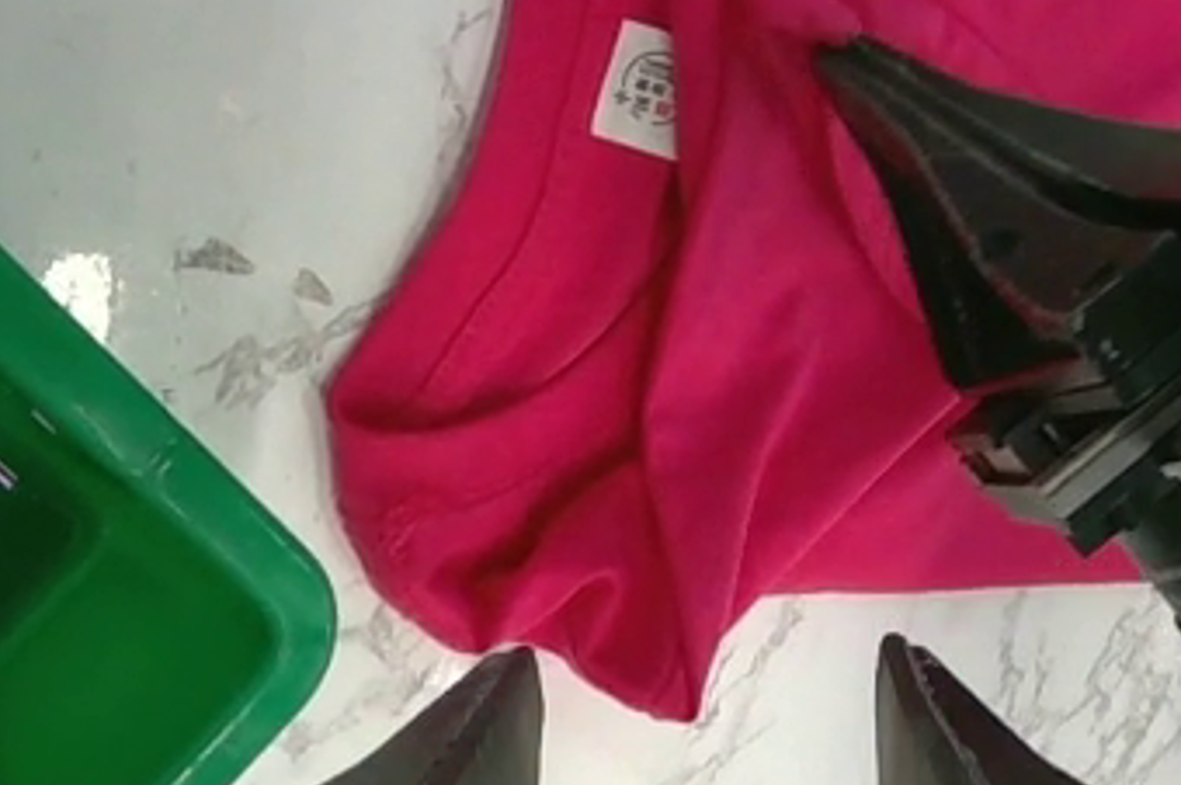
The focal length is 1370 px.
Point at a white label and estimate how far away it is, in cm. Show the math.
Position in the image: (637, 112)
Edge pixels: (630, 147), (666, 32)
Size in pixels = √((666 − 630)² + (147 − 32)²) = 121 px
True size ≈ 2.7 cm
Depth = focal length × true size / size in pixels = 1370 × 2.7 / 121 = 30.6 cm
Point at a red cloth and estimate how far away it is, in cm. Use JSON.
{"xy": [644, 401], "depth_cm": 31.6}
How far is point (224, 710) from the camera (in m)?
0.212
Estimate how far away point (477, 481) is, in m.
0.294
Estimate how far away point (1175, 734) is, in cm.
60.2
